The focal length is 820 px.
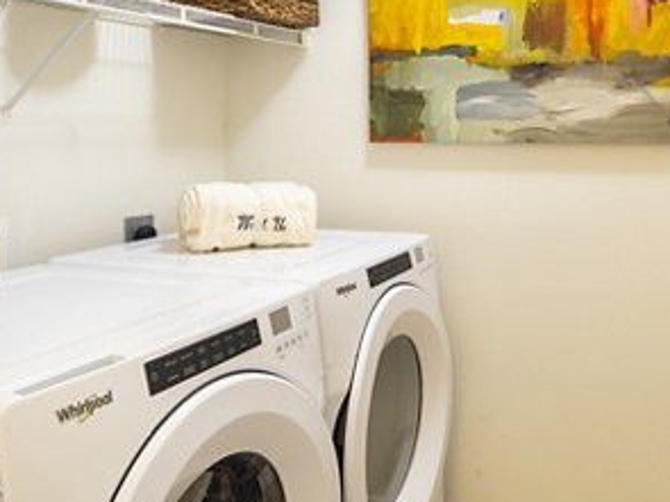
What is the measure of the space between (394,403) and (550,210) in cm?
62

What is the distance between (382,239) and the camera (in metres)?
2.00

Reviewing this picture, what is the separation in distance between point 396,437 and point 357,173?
75 centimetres

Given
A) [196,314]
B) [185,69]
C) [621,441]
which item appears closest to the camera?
[196,314]

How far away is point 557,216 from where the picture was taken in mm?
2024

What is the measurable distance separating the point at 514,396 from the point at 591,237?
0.47 metres

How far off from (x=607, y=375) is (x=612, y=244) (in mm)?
331

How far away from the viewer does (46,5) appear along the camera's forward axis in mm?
1923

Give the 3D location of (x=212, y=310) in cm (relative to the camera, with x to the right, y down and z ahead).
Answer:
(-17, 9, 120)

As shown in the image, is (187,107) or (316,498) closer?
(316,498)

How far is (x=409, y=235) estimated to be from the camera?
6.92 ft

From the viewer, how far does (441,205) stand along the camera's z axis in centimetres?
218

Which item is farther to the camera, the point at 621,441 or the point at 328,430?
the point at 621,441

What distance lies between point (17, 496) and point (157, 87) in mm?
1569

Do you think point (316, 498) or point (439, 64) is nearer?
point (316, 498)

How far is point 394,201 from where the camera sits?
2250 millimetres

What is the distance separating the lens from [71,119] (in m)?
2.00

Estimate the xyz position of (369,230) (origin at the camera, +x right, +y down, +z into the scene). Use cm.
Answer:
(10, -5, 227)

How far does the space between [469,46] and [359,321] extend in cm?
88

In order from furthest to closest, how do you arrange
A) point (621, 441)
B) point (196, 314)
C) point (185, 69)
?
point (185, 69), point (621, 441), point (196, 314)

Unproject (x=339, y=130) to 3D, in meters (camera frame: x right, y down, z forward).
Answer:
(0.02, -0.33, 2.32)

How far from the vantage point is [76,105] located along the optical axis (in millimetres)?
2010

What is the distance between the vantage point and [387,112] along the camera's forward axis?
221 centimetres
